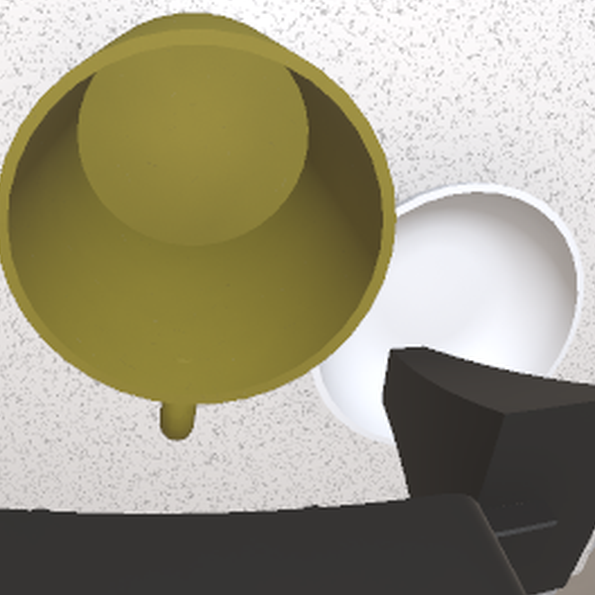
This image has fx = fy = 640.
Does the mug at column 194, row 215 appear deeper in the image than the bowl at column 463, row 296? Reply YES or NO.
Answer: NO
What's the distance to the spot at pixel column 431, row 131 from the camera position?
Answer: 0.228 meters
What's the depth of the spot at pixel column 82, row 156 in this frame?
Answer: 0.208 meters
